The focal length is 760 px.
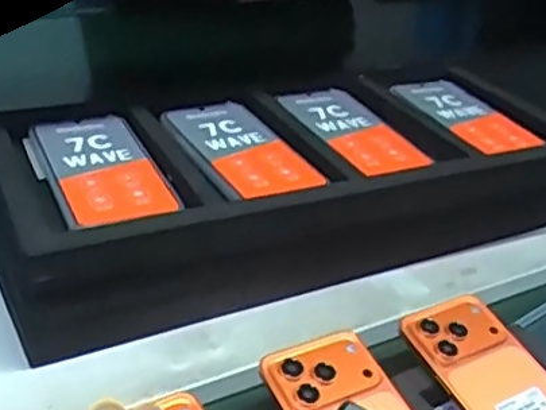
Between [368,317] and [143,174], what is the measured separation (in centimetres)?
20.6

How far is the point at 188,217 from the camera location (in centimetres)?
52.7

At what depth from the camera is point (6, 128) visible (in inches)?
24.02

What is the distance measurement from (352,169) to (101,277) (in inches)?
8.22

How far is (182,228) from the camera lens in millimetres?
521

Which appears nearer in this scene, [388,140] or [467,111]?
[388,140]

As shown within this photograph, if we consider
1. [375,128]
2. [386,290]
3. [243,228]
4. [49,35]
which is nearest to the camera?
[243,228]

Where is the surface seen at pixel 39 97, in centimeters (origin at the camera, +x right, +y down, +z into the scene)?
(-56.0, -25.7, 184.8)

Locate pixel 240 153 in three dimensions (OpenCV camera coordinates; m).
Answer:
(-0.026, -0.042, 0.625)

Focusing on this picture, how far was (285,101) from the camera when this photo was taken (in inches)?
28.41

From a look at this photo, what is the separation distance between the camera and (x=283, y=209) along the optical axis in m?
0.56

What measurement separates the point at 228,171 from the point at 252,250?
0.07 m

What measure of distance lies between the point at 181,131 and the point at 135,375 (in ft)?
0.72

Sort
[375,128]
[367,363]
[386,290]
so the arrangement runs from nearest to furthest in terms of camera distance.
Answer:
[367,363] → [386,290] → [375,128]

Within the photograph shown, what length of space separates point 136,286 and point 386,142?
0.868 feet

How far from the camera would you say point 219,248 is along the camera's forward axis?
548mm

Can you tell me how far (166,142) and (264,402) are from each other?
24.4 cm

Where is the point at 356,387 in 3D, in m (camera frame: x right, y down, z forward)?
(0.053, 0.117, 0.485)

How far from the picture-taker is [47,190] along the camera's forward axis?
1.840ft

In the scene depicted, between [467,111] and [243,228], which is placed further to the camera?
[467,111]

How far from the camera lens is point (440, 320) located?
21.16 inches

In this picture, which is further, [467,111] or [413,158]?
[467,111]

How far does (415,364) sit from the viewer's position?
51.7 cm
